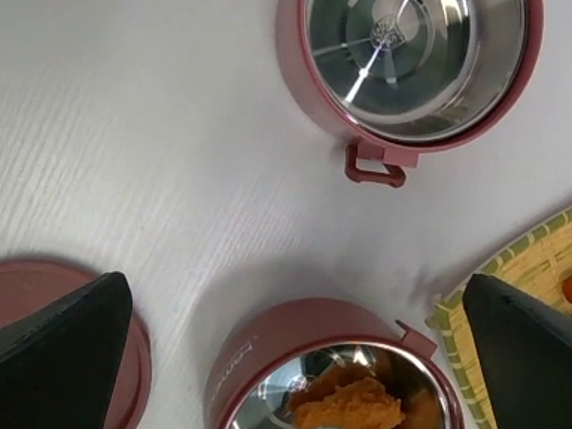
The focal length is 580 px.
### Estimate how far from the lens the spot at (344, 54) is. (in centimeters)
roughly 36.5 centimeters

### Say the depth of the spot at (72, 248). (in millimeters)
roughly 357 millimeters

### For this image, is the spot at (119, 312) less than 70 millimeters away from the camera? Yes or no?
no

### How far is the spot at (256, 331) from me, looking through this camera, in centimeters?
roughly 34.2 centimeters

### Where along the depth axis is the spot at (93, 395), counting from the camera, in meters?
roughly 0.125 meters

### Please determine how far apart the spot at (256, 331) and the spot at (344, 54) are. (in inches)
roughly 7.1 inches

